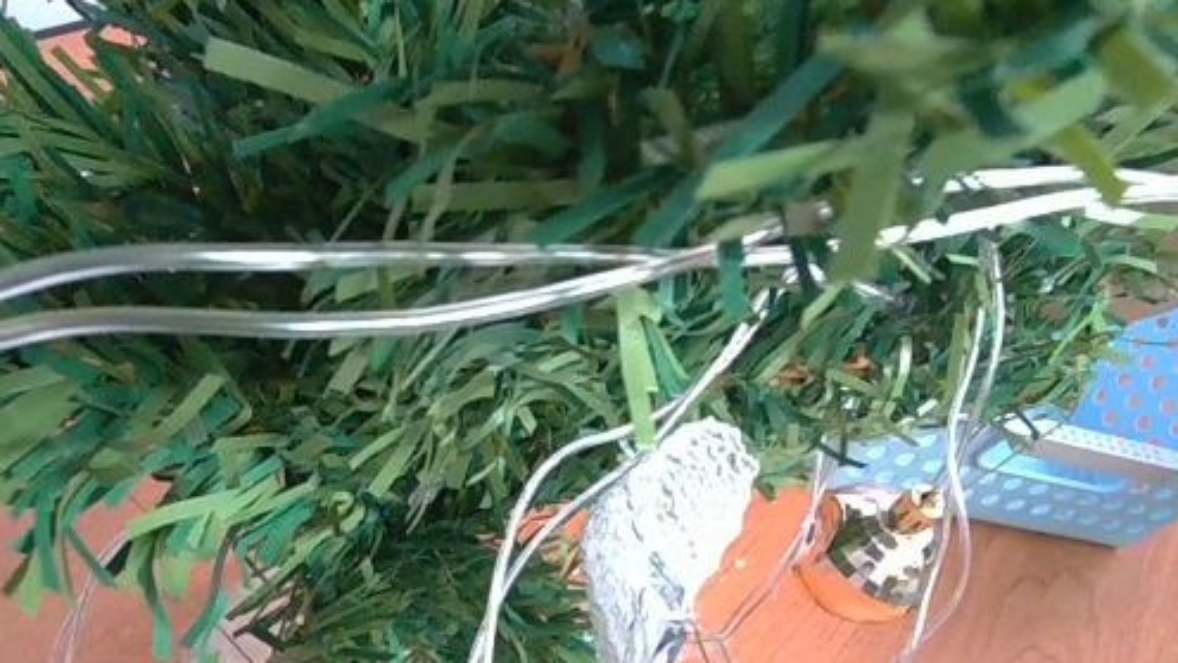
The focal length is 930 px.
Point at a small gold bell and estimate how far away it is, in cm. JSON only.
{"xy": [870, 571], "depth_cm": 24.1}
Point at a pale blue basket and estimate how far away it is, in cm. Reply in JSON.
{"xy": [1124, 466], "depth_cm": 40.1}
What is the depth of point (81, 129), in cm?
12.1
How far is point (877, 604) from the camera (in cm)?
24.5
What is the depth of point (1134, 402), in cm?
49.8
